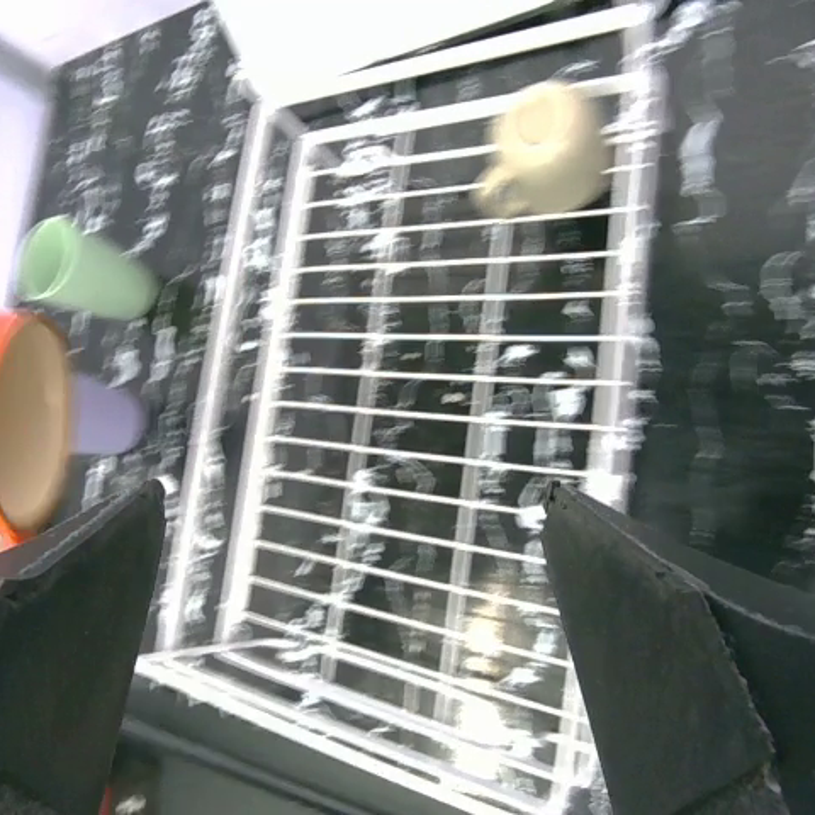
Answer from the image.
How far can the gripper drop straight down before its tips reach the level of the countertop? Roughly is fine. The tips are 0.30 m up.
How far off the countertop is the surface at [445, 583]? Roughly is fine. Its height is 0.00 m.
